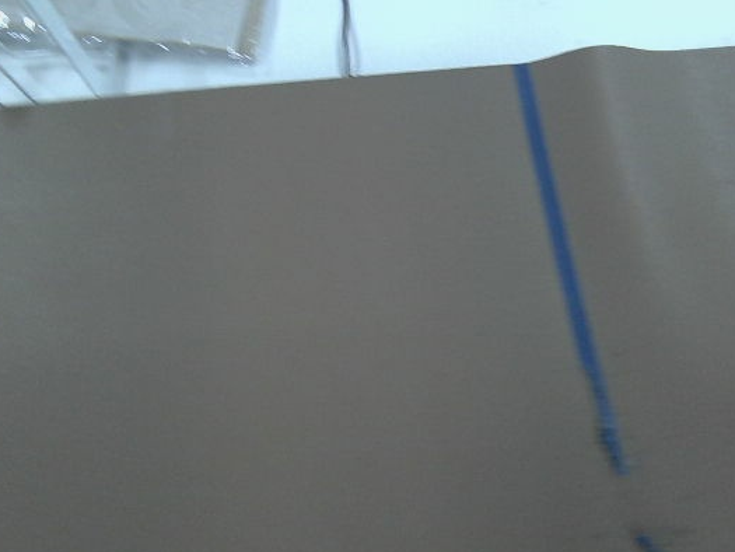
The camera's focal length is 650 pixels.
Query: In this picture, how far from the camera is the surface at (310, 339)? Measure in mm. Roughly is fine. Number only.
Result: 374
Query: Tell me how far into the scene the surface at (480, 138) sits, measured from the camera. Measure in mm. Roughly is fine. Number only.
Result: 410
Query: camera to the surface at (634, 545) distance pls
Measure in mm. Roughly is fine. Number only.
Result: 335
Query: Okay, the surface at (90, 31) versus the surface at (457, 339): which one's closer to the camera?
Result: surface at (457, 339)
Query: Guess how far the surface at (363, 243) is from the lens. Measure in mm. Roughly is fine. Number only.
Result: 391
